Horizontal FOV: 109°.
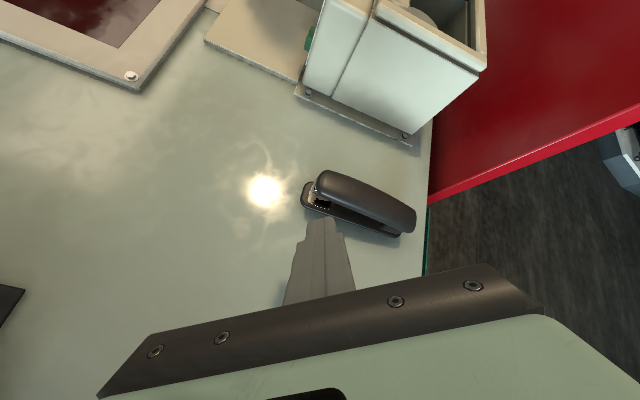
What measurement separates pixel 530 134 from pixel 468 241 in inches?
61.28

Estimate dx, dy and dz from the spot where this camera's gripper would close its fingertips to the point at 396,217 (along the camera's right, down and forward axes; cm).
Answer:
(8.8, -0.5, 9.0)

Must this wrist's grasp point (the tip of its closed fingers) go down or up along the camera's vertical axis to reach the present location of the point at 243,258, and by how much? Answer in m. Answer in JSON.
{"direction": "down", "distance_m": 0.039}

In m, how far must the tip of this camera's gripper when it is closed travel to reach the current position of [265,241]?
0.110

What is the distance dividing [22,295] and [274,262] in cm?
21.1

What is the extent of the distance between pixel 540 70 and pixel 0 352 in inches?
23.16

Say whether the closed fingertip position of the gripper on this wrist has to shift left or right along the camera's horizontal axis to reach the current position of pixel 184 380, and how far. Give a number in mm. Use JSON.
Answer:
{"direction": "left", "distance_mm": 36}

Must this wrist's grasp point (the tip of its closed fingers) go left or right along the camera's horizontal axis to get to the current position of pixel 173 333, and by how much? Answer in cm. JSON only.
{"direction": "left", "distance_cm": 5.0}

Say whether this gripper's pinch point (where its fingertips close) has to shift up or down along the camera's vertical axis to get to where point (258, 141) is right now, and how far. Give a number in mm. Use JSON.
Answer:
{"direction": "up", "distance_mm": 103}

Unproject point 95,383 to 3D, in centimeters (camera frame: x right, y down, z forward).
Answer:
(-18.7, 15.3, 19.3)

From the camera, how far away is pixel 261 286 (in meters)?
0.253

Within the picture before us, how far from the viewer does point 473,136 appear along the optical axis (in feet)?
1.110

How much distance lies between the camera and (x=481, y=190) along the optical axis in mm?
1755

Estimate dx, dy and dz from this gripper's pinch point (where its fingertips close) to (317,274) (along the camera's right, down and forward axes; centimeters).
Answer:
(-0.4, 0.9, -7.8)

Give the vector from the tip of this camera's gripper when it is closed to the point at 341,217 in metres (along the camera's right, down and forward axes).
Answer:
(0.025, -0.003, 0.115)

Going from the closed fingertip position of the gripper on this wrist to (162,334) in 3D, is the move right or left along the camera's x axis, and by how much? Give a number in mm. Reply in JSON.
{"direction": "left", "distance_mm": 54}

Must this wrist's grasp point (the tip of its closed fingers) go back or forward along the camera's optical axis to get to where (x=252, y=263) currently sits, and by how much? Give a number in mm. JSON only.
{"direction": "forward", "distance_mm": 74}

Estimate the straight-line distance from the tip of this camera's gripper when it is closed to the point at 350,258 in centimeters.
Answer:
12.6

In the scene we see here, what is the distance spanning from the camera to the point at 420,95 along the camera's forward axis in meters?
0.317

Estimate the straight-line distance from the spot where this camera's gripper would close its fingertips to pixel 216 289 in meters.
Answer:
0.141
